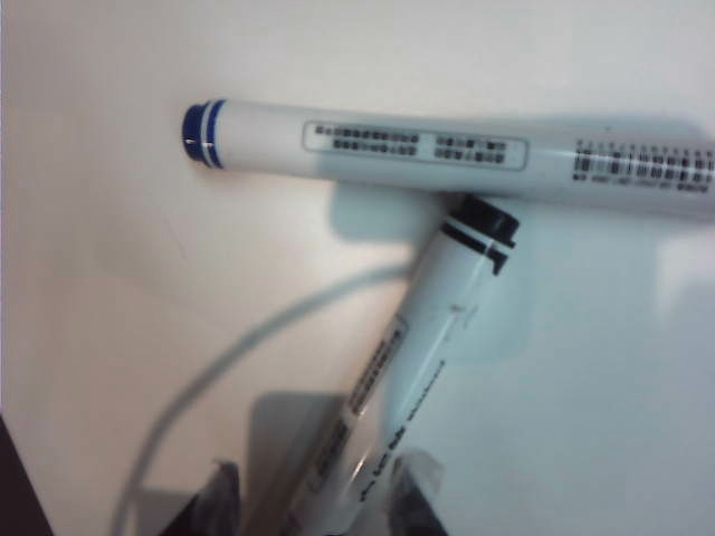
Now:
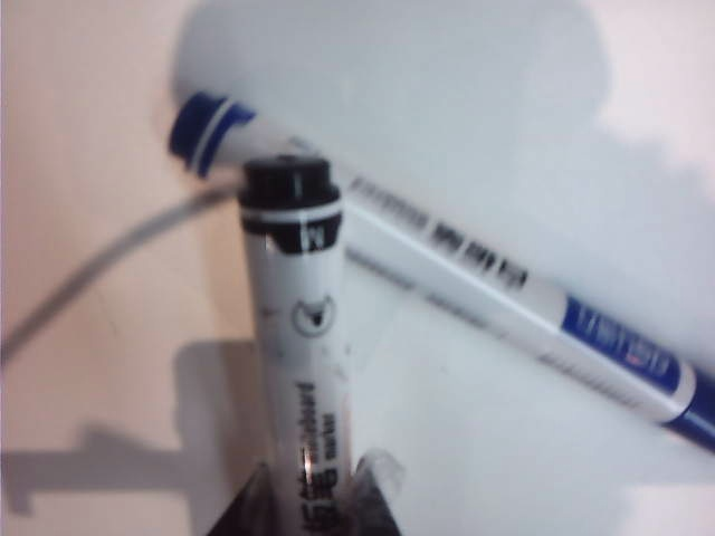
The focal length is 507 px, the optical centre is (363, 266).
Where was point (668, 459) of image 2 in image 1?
out of view
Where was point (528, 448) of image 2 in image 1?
[598, 300]
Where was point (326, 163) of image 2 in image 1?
moved
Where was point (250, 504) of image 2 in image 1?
on the gripper
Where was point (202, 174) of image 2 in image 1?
moved
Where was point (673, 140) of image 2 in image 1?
out of view
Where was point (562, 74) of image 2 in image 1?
out of view
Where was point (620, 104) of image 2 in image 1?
out of view
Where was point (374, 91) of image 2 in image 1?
out of view
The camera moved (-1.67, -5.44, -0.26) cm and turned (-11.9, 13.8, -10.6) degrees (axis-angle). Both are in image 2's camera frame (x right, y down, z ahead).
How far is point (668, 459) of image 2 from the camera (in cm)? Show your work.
In image 1: out of view, so can't triangulate
Estimated depth ≈ 12.6 cm
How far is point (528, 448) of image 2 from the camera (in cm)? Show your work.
In image 1: (598, 300)
Lens distortion: small
Corrected for the turn = (598, 300) rotated by (11.9, -13.8, 10.6) degrees = (463, 225)
Parallax in y = 225 - 448 = -223 px
Pixels from centre = 225 - 266 = -41 px
Depth = (focal length · move down - pixels from centre · move ahead) / parallax = (507 · (-5.44) - (-41) · (-0.26)) / (-223) = (-2758.08 - 10.66) / (-223) = -2768.74 / (-223) = 12.4 cm
